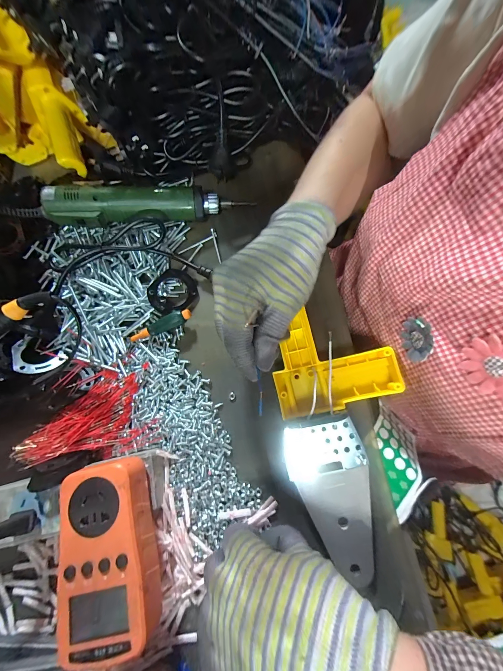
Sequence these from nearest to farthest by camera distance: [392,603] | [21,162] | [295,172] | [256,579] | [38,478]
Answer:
1. [256,579]
2. [392,603]
3. [38,478]
4. [295,172]
5. [21,162]

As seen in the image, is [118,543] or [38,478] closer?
[118,543]

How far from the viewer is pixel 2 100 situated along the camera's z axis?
346mm

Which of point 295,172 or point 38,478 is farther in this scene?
point 295,172

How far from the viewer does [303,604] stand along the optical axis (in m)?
0.15

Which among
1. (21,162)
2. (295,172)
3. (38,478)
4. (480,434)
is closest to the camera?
(480,434)

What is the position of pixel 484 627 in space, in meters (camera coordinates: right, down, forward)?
(0.656, 0.822, 0.712)

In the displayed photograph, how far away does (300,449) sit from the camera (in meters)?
0.23

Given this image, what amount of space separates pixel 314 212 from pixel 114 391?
264mm

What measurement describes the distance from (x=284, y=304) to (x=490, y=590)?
3.733 ft

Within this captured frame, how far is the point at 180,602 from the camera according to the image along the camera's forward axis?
8.69 inches

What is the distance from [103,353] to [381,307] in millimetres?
304

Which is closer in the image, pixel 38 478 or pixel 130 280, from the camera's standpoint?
pixel 38 478

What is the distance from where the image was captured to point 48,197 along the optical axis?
28.8 centimetres

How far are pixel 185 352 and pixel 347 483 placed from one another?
0.21 meters

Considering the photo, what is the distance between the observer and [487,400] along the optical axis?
0.17 m

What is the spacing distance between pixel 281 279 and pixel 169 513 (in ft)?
0.77

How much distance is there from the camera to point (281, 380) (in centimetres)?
26.0

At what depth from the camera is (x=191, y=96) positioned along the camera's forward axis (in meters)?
0.30

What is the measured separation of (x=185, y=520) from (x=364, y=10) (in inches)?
46.25

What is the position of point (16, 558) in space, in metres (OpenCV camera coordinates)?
(-0.231, 0.219, 0.248)

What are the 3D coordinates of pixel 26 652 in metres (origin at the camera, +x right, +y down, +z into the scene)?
(-0.186, 0.263, 0.210)

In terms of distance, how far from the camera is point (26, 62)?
290 mm
